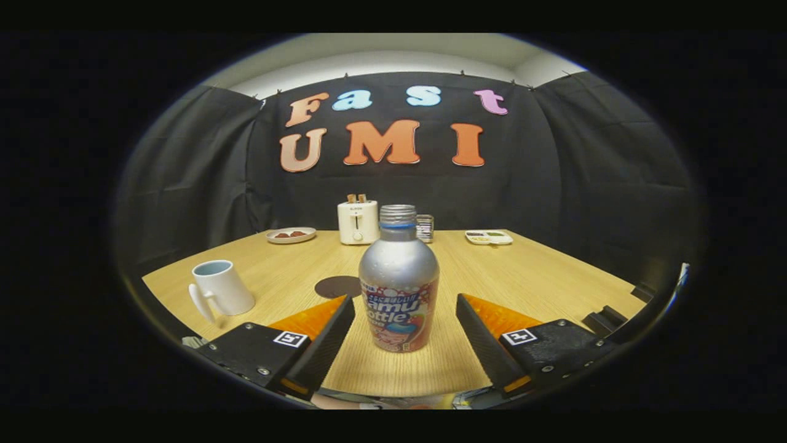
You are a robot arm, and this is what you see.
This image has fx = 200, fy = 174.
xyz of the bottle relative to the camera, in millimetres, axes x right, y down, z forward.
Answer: [0, 45, 151]
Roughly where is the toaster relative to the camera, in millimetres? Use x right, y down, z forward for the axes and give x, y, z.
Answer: [-127, -28, 610]
